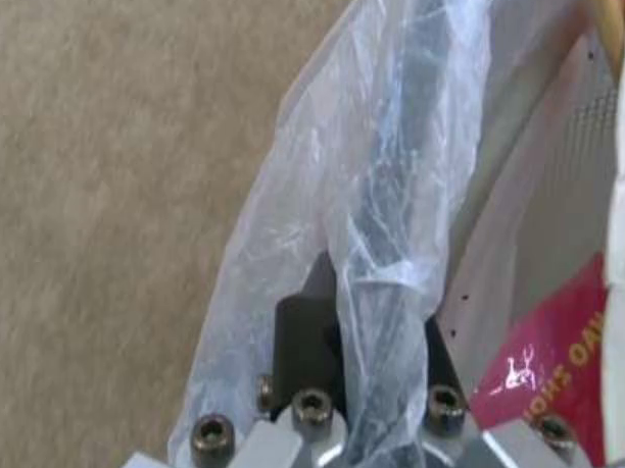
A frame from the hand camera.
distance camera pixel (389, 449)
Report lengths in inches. about 3.7 inches
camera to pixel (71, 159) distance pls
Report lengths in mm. about 412 millimetres
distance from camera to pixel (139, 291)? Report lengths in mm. about 383 millimetres
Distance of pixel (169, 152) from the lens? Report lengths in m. about 0.429 metres
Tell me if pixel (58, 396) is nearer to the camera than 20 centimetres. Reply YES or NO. NO
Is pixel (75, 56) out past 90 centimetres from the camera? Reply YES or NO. NO
